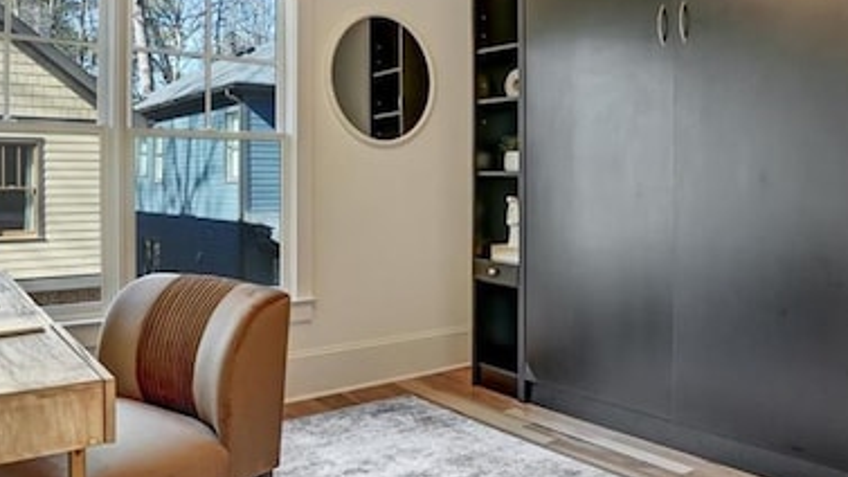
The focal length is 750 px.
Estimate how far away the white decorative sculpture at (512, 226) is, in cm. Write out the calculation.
Edge pixels: (507, 196), (505, 263)
Physical size: about 35.6 cm
Size in pixels = sqrt((507 - 505)^2 + (263 - 196)^2) = 67 px
Distance from the camera = focal length * physical size / size in pixels = 750 * 35.6 / 67 = 398.5 cm
